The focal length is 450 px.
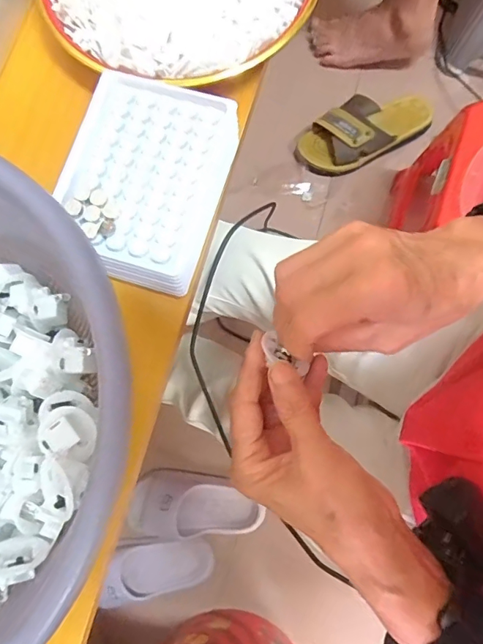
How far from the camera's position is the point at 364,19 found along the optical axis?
33.21 inches

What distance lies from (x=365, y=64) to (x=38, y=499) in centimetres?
96.9

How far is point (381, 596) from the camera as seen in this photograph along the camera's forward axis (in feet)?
0.72

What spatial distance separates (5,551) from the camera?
0.24 m

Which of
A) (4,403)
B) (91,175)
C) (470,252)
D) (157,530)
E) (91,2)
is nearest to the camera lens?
(470,252)

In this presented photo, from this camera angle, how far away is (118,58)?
1.100 ft

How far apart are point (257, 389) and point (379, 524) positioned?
0.09 meters

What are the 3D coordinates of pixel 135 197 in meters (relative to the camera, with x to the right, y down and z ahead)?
(-0.070, -0.083, 0.302)

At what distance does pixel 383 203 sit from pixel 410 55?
303 mm

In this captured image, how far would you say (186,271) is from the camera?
0.971 ft

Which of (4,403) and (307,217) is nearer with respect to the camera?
(4,403)

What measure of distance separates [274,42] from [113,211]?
18.2 cm

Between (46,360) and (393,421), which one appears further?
(393,421)

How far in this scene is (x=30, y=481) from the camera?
24.9 centimetres

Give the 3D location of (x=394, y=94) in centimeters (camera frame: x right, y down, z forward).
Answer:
(31.8, -47.3, 94.6)

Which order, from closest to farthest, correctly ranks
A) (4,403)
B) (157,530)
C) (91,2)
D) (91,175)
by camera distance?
(4,403)
(91,175)
(91,2)
(157,530)

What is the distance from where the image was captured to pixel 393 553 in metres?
0.22

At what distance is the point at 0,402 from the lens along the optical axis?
0.915 ft

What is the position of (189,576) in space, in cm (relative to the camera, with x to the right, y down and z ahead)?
(-8.8, 42.9, 76.7)

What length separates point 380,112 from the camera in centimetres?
87.1

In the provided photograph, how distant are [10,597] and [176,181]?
0.26m

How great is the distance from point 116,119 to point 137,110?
0.02 m
